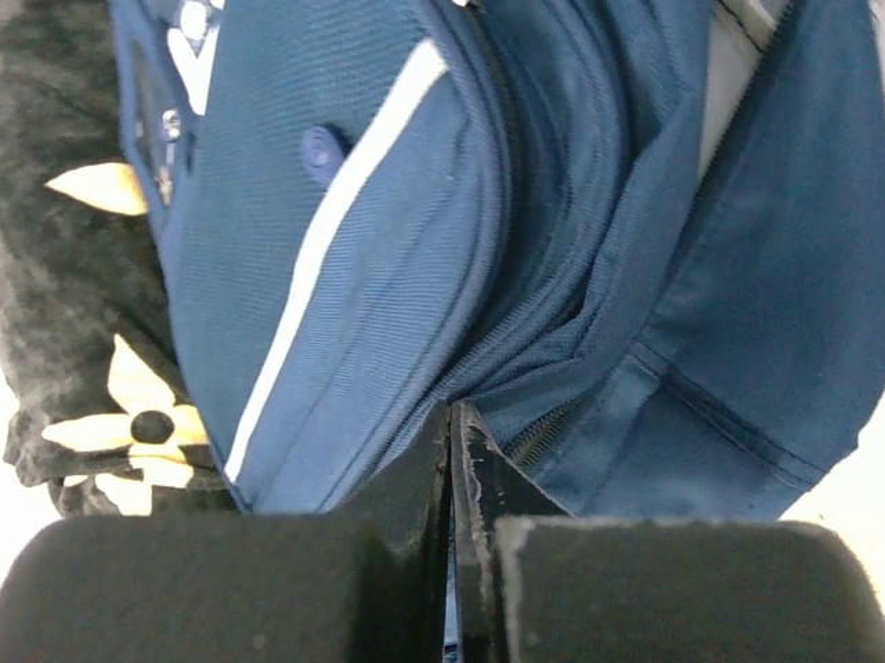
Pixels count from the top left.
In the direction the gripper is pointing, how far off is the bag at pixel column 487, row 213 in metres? About 0.025 meters.
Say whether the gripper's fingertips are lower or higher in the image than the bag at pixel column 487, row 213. The gripper's fingertips are lower in the image.
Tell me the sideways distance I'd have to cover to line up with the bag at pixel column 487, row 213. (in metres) Around 0.007 meters to the right.
